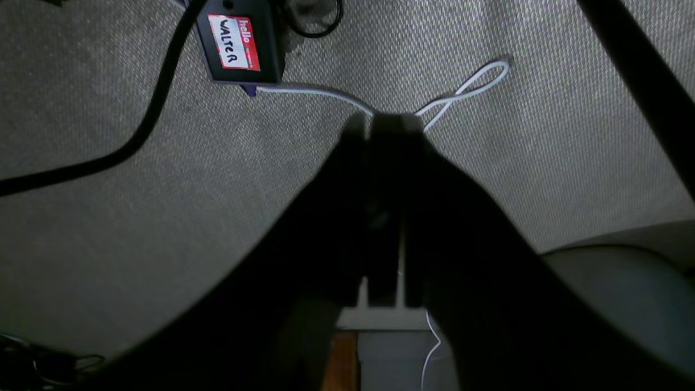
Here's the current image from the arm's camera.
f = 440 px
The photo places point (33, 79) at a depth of 36.3 centimeters.
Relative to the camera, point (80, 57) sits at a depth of 34.7 centimeters.
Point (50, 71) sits 35.7 centimeters from the camera.
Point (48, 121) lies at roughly 39.4 centimeters from the camera.
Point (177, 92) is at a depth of 36.7 centimeters.
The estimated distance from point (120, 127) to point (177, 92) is 6.9 centimeters.
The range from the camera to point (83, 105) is 38.0 centimeters.
